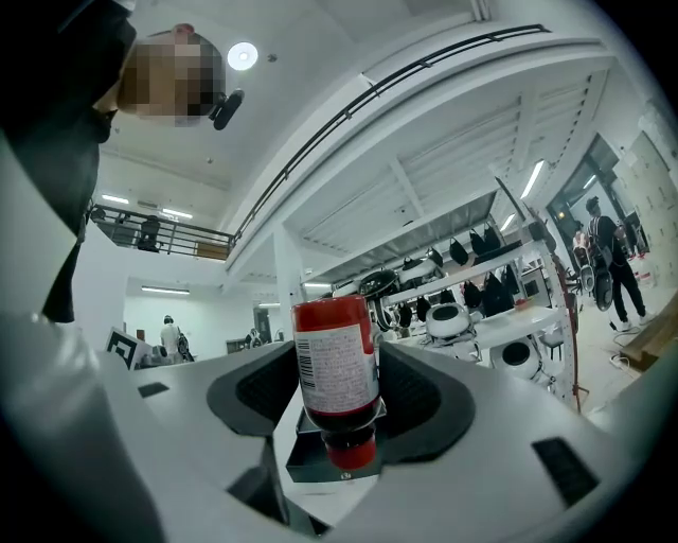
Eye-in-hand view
Query: So how far away from us is the spot at 254,178 in this picture, in m?
Result: 3.77
Query: Would you say the spot at 266,163 lies more than 2 m from where the camera is?
Result: yes
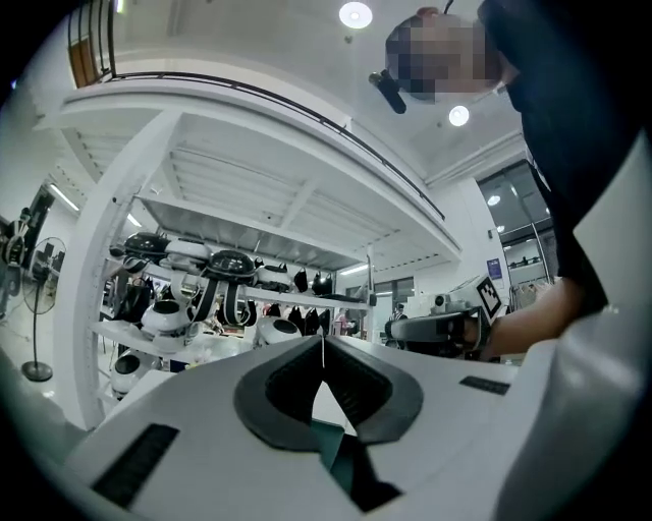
Query: So how far away from us is the spot at 317,235 in this picture, in m?
Result: 3.17
Query: Would you say the spot at 205,338 lies more than 0.5 m from where the camera is?
Result: yes
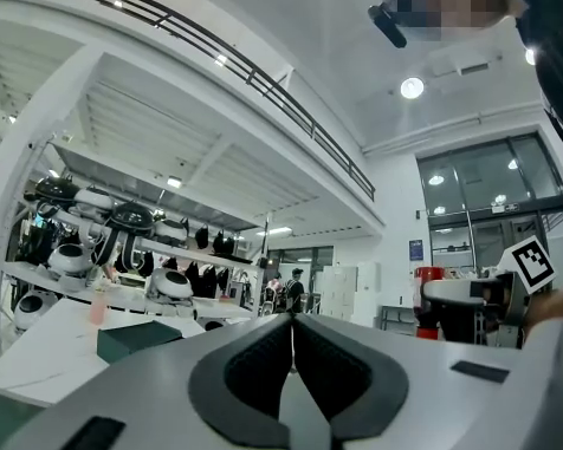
Query: So how far away from us is the spot at 233,80 in this picture, in m?
Result: 1.39
Query: Would you say the spot at 181,220 lies more than 3 m from where the camera is?
Result: no
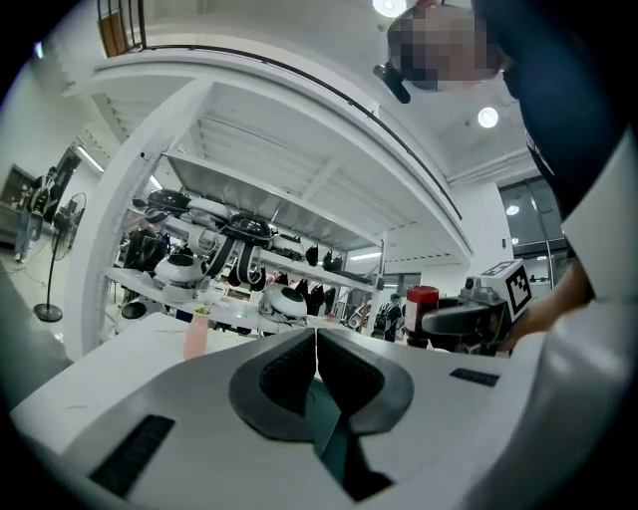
Query: So how far away from us is the spot at 311,156 in this picture, in m?
Result: 1.71
Query: Would you say the spot at 311,232 lies more than 1.2 m from where the camera is?
Result: yes
